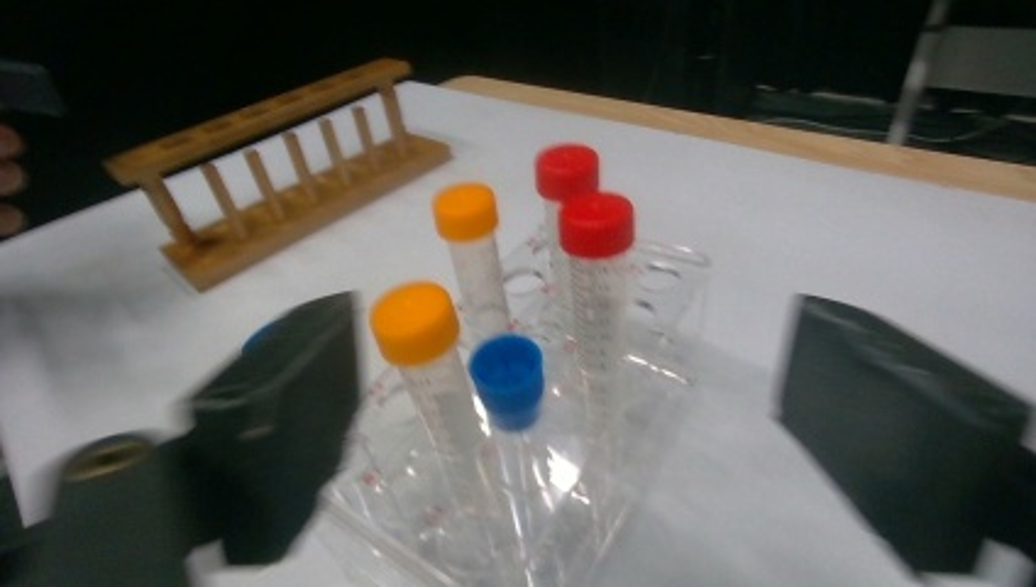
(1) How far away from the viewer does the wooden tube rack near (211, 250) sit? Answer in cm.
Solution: The wooden tube rack near (211, 250) is at a depth of 38.5cm.
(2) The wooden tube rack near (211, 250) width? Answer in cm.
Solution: To fit around the wooden tube rack near (211, 250), the fingers should spread 10.4cm.
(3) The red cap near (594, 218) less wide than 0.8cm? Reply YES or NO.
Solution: NO
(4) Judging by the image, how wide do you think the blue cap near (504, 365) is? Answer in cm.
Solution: In reality, the blue cap near (504, 365) is 1.5cm wide.
